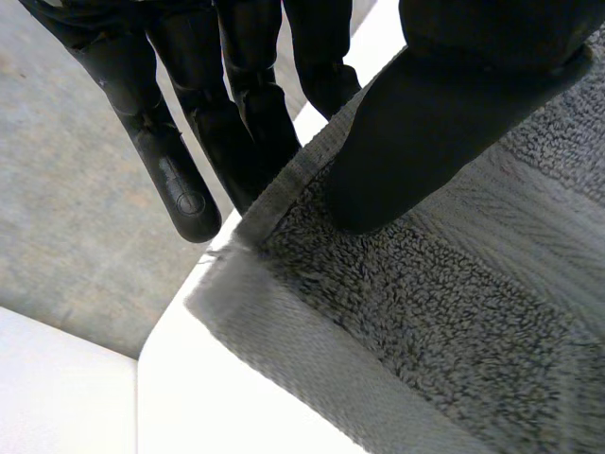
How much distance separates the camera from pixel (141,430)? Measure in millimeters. Estimated at 491 mm.
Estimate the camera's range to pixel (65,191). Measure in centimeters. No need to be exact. About 59 cm.
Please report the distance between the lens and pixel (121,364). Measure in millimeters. Estimated at 624 mm.
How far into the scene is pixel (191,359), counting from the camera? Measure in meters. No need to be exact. The camera is 0.50 m from pixel (191,359).
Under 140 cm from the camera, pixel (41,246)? Yes
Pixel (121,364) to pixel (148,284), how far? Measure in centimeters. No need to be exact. Somewhere around 14 cm.
